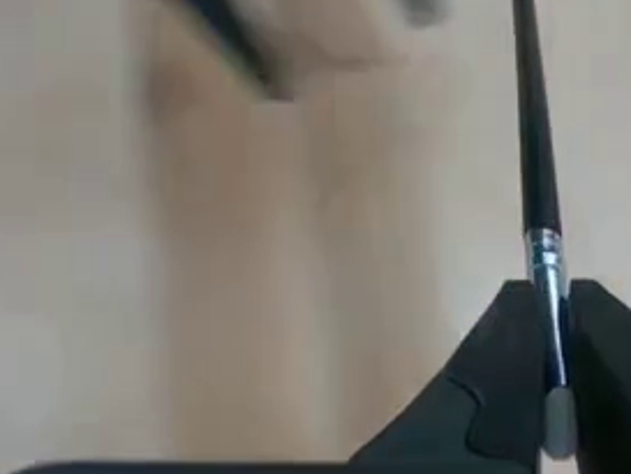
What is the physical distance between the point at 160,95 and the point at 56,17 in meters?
0.044

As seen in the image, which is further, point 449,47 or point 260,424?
point 449,47

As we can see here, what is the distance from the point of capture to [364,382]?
0.223 meters

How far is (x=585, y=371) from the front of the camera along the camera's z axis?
8.2 centimetres

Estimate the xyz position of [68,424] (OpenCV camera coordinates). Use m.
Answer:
(-0.065, 0.050, 0.227)

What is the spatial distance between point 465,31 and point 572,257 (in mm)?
85

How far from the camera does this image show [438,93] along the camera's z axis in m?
0.242

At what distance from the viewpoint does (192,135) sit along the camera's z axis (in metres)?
0.245

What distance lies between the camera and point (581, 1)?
0.811 feet

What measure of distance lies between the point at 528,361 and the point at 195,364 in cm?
16.3

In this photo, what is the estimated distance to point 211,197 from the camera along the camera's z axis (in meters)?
0.239

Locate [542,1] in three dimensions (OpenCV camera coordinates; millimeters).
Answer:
(79, -83, 248)

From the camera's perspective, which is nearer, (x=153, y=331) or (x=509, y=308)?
(x=509, y=308)

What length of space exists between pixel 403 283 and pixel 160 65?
104 mm

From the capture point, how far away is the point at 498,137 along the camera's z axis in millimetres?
237

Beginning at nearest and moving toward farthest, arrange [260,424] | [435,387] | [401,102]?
[435,387] < [260,424] < [401,102]

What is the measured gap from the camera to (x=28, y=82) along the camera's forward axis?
253mm
